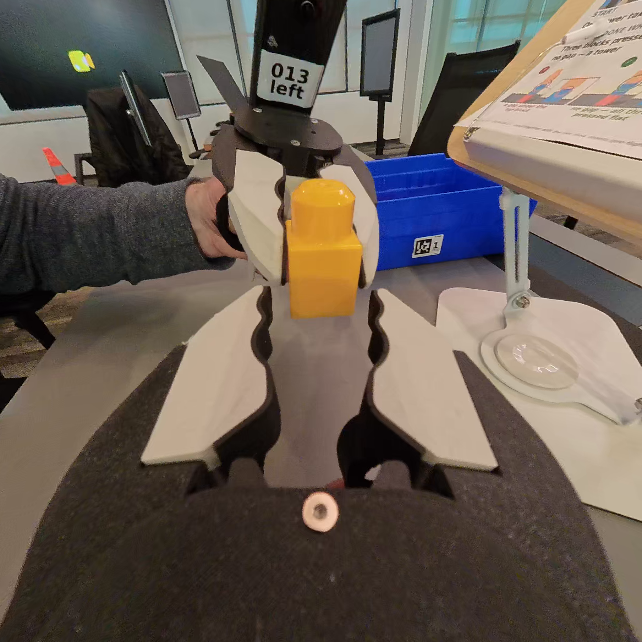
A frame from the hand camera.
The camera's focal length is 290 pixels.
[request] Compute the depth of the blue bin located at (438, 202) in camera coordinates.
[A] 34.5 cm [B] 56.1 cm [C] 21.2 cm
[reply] A
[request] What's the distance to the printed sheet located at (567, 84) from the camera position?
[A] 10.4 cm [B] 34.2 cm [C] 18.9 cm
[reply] C
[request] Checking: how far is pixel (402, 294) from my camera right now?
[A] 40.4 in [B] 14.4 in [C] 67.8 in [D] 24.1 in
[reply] B
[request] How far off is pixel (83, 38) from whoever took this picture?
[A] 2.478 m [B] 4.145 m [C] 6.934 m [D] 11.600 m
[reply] A
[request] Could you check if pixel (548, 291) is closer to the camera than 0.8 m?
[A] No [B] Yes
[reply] B
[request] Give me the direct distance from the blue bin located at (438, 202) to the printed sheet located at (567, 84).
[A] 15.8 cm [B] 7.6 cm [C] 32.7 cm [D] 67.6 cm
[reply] A
